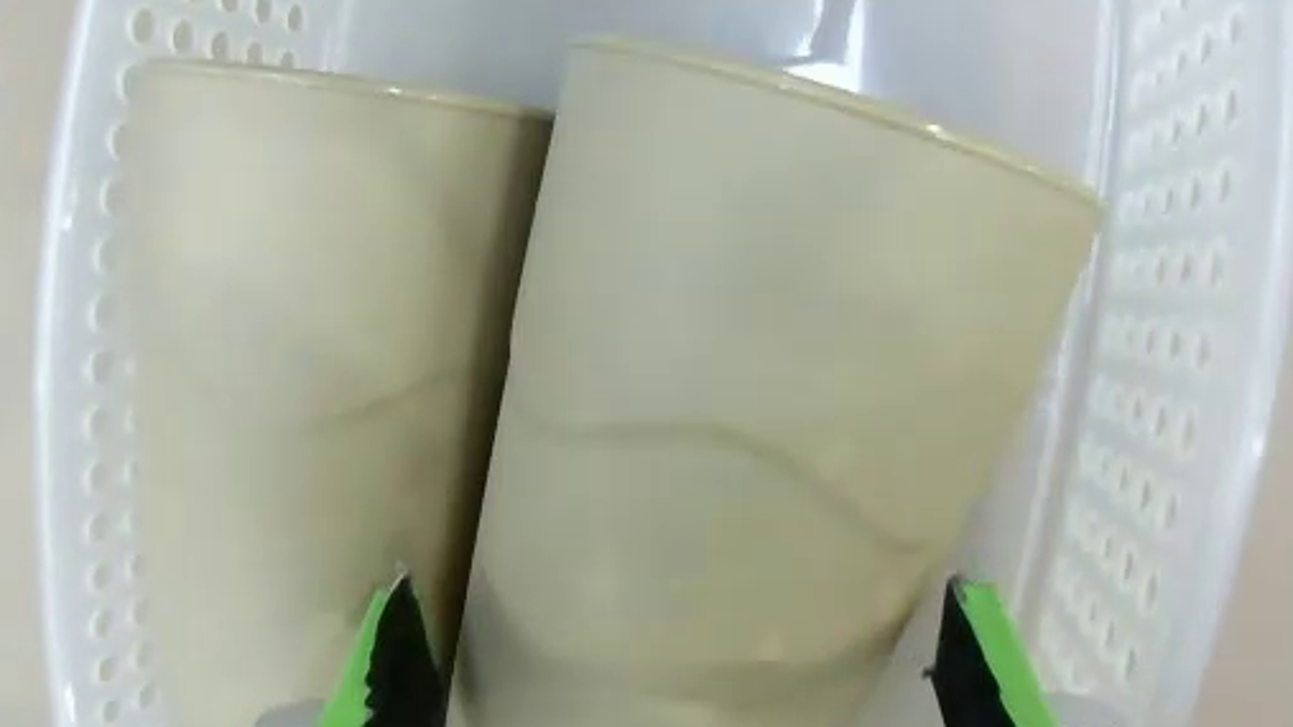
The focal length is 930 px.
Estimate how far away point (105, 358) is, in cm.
16.9
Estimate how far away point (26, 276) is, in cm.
27.8
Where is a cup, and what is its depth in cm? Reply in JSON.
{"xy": [791, 299], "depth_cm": 10.6}
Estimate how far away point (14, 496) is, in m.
0.272
